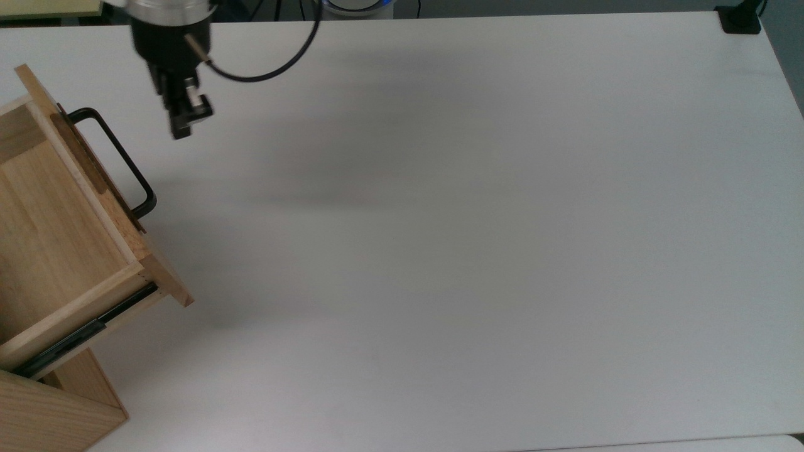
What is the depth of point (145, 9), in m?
0.486
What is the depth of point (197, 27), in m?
0.527
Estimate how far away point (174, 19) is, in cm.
49.7
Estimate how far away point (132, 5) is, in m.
0.487
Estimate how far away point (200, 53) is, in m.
0.551
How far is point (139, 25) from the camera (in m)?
0.512
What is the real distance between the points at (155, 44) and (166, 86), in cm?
6.2
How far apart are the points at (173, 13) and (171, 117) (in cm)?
17.0
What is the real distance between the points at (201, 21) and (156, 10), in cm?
5.3
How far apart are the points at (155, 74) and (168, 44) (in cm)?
8.7
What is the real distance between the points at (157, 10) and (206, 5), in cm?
4.4
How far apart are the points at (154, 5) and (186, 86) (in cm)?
9.9
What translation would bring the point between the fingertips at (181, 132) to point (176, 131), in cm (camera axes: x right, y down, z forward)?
0.1, 0.2, -1.5
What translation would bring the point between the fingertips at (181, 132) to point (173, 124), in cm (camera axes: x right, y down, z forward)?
0.1, -0.4, -2.5
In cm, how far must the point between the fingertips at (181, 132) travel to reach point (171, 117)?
3.4
